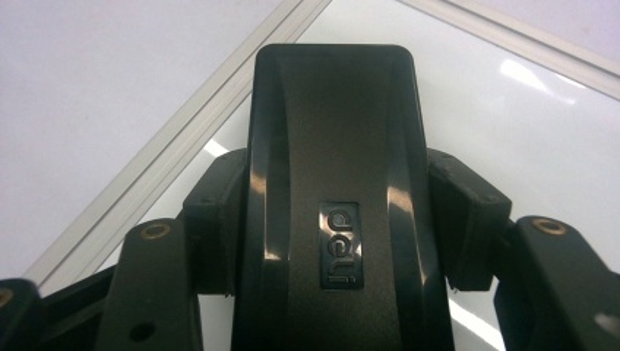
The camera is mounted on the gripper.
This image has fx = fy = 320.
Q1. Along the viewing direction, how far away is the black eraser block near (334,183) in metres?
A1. The depth is 0.077 m.

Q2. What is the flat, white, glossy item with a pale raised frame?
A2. It appears to be a whiteboard.

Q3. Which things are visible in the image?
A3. A black gripper, a black block-shaped object marked "deli", and a white glossy board with a pale frame are visible.

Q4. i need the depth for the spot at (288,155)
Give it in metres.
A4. Approximately 0.079 m.

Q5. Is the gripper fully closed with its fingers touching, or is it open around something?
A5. It is open around an object.

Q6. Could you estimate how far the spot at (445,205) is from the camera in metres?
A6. Depth: 0.074 m.

